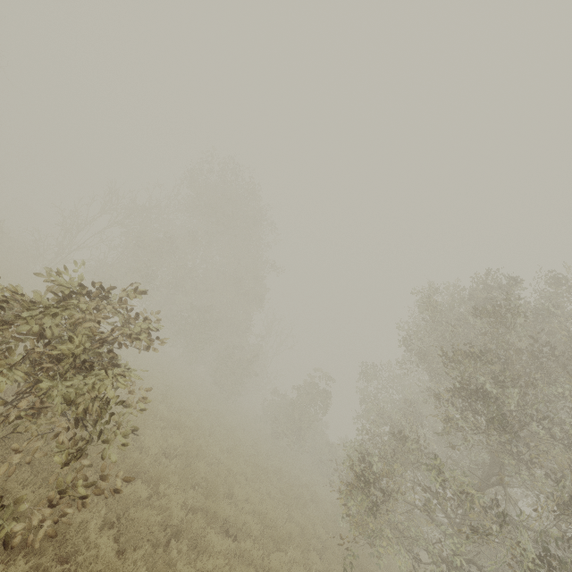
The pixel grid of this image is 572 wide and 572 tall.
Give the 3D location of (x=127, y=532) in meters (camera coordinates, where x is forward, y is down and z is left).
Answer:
(5.20, 4.48, 2.89)

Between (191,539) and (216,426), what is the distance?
992cm

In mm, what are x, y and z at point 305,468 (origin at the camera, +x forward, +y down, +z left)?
(19047, 12172, -1280)

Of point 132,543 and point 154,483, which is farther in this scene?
point 154,483

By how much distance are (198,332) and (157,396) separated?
9297 millimetres

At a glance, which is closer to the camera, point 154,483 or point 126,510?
point 126,510

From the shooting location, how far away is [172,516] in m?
6.47

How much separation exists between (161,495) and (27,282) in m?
21.3

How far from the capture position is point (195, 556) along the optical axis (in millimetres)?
5895

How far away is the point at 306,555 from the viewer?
8359 millimetres

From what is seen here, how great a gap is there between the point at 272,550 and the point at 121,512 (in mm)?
4413

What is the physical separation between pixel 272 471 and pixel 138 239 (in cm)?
2038

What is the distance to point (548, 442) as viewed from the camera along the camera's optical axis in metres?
6.89

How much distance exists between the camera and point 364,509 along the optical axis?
7898 mm

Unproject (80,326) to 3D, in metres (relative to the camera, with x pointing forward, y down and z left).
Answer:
(4.02, 0.57, 2.88)

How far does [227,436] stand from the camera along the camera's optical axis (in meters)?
14.1

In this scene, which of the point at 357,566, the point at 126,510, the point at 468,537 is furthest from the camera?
the point at 357,566

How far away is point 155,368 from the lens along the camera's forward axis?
19.4 meters

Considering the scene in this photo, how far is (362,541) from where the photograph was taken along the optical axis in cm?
1253

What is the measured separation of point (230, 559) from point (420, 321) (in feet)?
52.2

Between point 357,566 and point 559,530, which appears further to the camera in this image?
point 357,566

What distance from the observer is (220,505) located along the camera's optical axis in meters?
7.95

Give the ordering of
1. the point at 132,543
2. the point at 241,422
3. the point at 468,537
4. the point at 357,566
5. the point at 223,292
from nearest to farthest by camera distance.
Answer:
the point at 132,543
the point at 468,537
the point at 357,566
the point at 241,422
the point at 223,292
